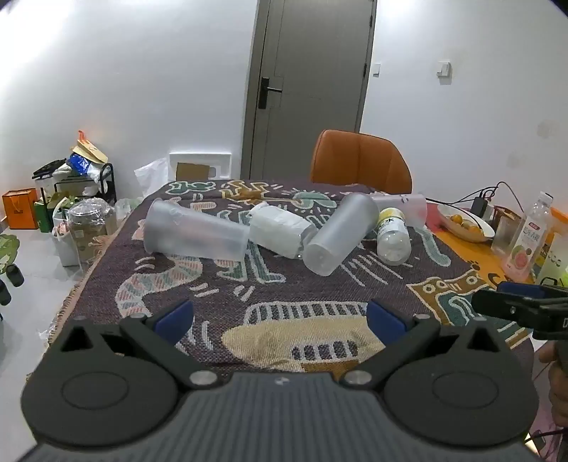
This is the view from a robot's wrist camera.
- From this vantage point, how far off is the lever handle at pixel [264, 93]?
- Close to 1.658 meters.
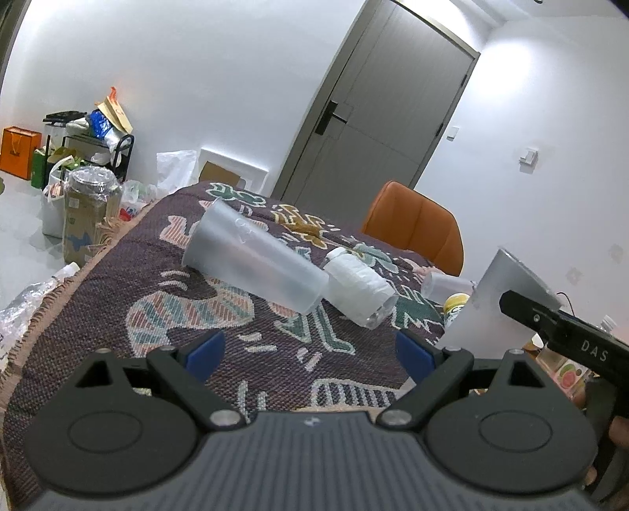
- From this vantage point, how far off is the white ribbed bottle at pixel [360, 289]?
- Close to 0.348 meters.
